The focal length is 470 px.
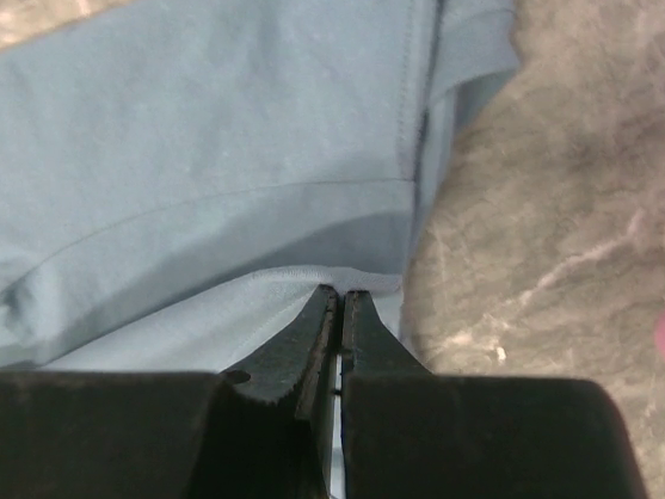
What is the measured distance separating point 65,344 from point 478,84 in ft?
0.782

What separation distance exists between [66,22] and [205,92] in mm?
66

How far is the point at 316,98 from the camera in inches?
7.27

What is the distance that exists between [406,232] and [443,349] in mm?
68

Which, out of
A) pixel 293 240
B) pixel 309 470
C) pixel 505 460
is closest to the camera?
pixel 505 460

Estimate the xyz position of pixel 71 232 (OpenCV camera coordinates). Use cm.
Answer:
(-12.5, -0.9, 23.1)

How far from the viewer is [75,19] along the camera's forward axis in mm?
196

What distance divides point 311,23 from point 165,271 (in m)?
0.131

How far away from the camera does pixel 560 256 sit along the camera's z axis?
7.72 inches

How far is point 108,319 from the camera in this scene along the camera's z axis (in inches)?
9.68

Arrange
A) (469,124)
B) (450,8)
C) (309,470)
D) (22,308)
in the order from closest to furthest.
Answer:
(309,470) < (450,8) < (469,124) < (22,308)

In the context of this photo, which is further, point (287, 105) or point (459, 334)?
point (459, 334)

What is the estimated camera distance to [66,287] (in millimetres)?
242

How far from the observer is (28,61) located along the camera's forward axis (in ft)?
0.675

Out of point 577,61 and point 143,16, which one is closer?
point 577,61

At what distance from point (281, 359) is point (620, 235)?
0.167 meters

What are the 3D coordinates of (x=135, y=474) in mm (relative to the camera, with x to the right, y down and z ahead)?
(-13, 14, 31)

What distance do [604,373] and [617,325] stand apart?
0.026 m

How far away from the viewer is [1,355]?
270 mm

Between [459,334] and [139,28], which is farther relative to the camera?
[459,334]

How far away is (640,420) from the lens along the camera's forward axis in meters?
0.220

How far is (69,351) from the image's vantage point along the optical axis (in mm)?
256

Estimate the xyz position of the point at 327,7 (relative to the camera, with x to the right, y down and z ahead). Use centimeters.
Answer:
(-0.2, -9.0, 17.2)
